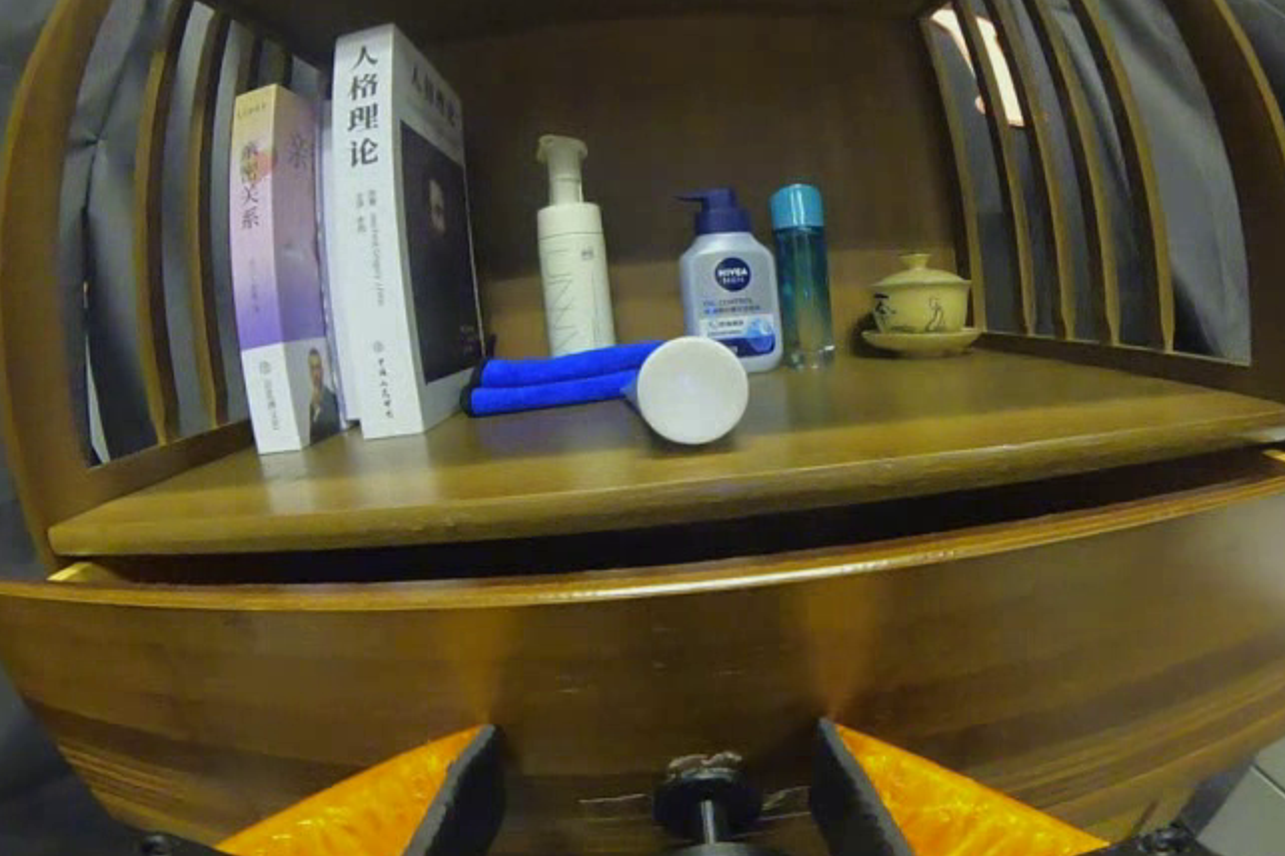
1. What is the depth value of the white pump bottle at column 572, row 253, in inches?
15.7 inches
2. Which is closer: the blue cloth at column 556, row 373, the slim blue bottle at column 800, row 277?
the blue cloth
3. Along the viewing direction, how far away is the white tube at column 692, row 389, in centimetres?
21.2 centimetres
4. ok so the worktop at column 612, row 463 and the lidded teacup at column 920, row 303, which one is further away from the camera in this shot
the lidded teacup
